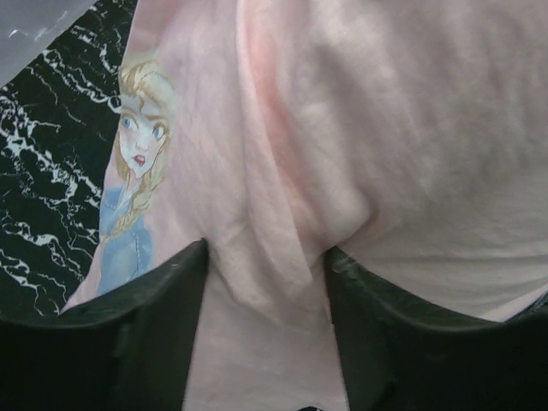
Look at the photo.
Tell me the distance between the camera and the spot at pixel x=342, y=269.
approximately 11.2 centimeters

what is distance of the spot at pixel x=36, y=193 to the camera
approximately 48.6 centimeters

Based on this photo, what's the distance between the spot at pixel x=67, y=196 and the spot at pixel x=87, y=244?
approximately 7.9 centimeters

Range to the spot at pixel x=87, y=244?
approximately 47.0 centimeters

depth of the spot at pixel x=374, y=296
approximately 8.5 centimeters

